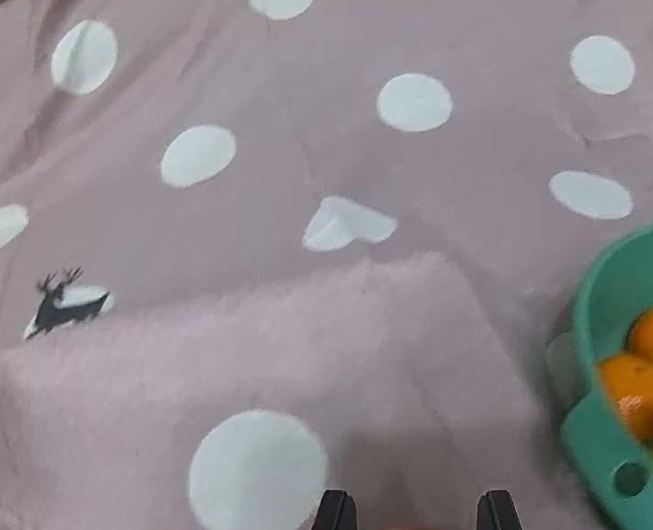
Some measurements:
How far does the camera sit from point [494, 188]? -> Looks like 42.1 cm.
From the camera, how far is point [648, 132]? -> Depth: 47.2 cm.
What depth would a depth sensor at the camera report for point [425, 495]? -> I'd say 22.0 cm.
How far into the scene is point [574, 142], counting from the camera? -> That's 46.8 cm.
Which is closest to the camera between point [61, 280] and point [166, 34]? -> Should be point [61, 280].
